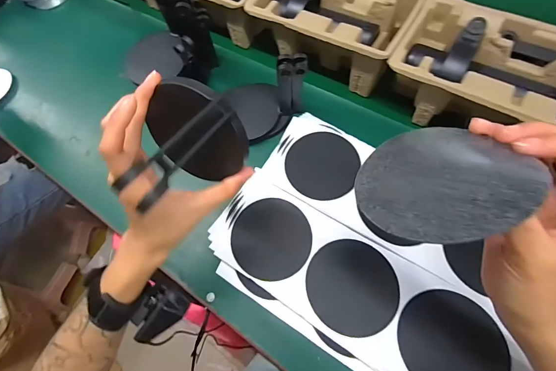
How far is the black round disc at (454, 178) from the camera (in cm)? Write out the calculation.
Edge pixels: (354, 185), (553, 185)
Physical size ≈ 11.7 cm
Apparent size = 553 − 354 = 199 px
Focal length ≈ 330 px
Depth = focal length × physical size / apparent size = 330 × 11.7 / 199 = 19.4 cm
